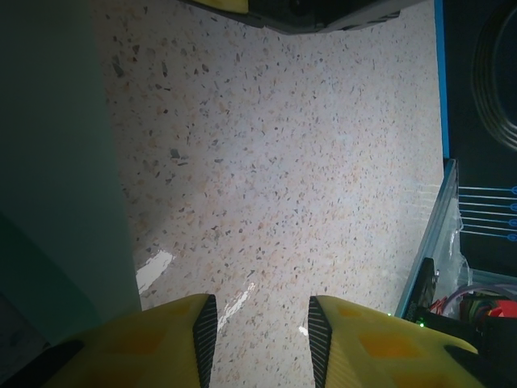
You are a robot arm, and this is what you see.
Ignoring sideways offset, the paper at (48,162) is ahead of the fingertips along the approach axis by 0.8 centimetres.
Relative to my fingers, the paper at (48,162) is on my left.
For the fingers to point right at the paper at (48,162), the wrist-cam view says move up.
